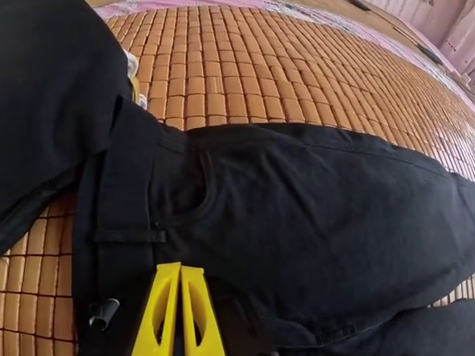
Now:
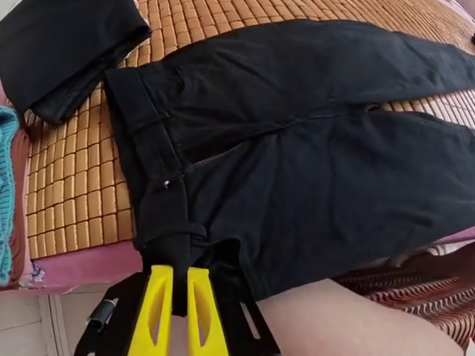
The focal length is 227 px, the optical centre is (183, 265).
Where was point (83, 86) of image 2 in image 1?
[12, 226]
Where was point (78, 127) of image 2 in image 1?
[7, 284]
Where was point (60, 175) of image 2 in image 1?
out of view
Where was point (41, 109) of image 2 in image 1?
out of view
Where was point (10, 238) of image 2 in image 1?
out of view
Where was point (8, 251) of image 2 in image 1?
out of view
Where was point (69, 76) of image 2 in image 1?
out of view
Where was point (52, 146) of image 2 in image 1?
out of view
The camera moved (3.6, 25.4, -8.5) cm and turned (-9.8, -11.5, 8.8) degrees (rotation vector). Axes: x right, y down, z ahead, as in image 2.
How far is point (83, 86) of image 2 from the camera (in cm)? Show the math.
Match in image 1: (12, 226)
Lens distortion: too large to triangulate
Estimated depth ≈ 29.4 cm
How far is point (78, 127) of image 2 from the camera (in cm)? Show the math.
Match in image 1: (7, 284)
Lens distortion: too large to triangulate
Estimated depth ≈ 33.6 cm
